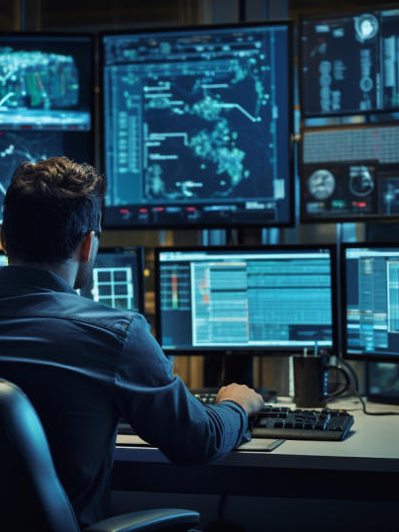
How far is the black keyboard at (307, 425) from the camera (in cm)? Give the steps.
Edges: (249, 421), (352, 426)
True span ≈ 24.2 cm
Span in pixels = √((352 − 249)² + (426 − 421)²) = 103 px
Focal length ≈ 770 px
Distance = focal length × true span / span in pixels = 770 × 24.2 / 103 = 180.9 cm
